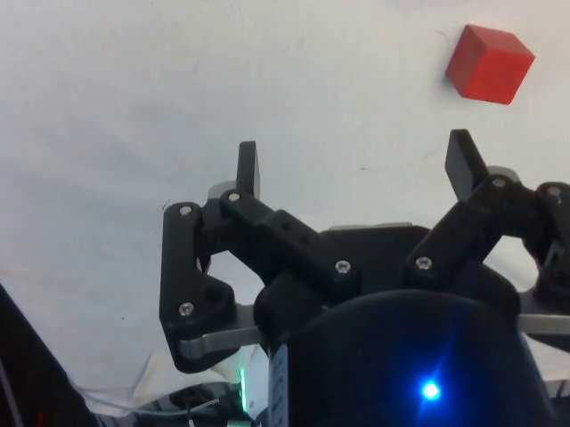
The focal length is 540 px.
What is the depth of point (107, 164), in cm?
57.0
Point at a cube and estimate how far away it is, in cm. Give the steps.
Pixel: (490, 63)
Edges: (454, 51), (522, 80)
Size in pixels = √((522 - 454)² + (80 - 51)²) = 74 px
Actual size ≈ 6.7 cm
Depth = focal length × actual size / size in pixels = 540 × 6.7 / 74 = 48.9 cm
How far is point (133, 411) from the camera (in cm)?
86.2
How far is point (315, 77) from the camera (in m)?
0.521
